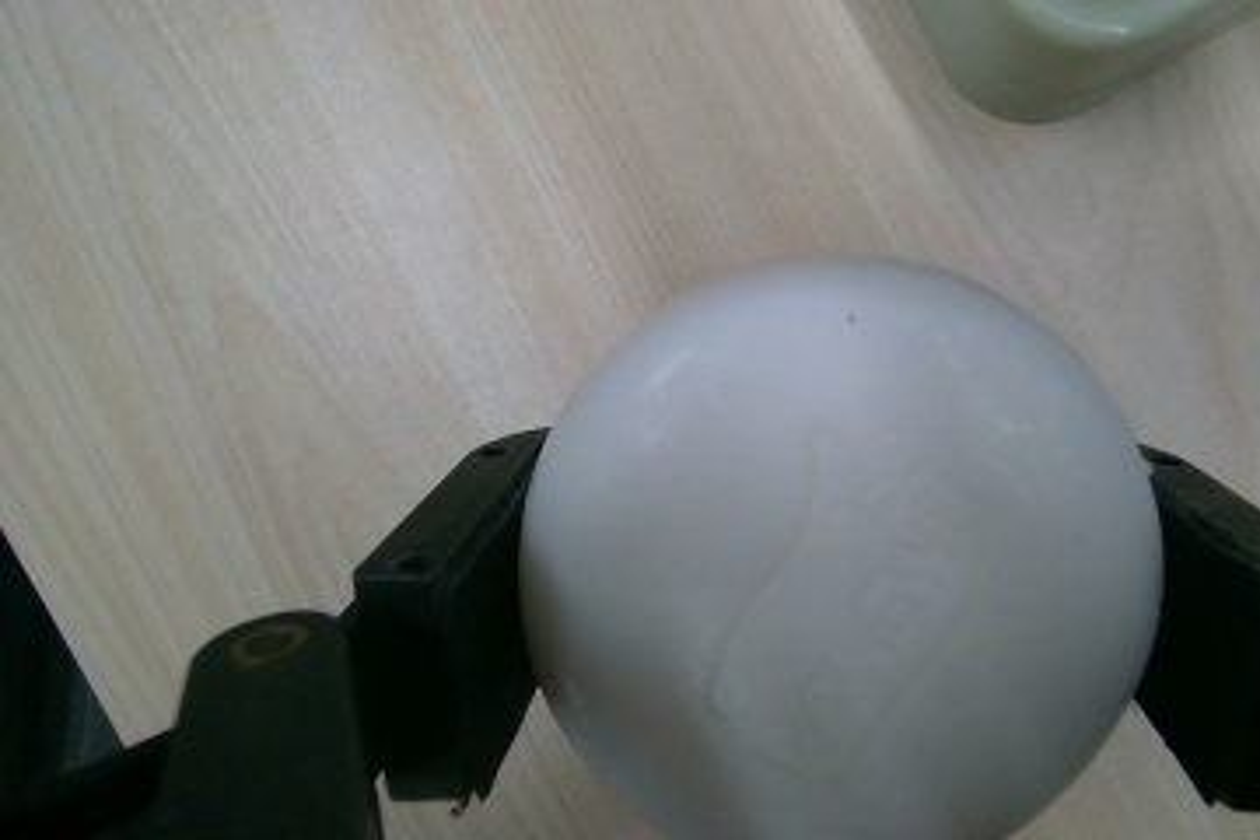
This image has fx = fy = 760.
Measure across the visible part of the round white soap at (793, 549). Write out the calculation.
Physical size ≈ 6.3 cm
Endpoints: (523, 549), (1160, 549)
Size in pixels = 1160 − 523 = 637 px
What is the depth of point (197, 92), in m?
0.157
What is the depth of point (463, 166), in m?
0.157
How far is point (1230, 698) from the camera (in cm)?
7.0
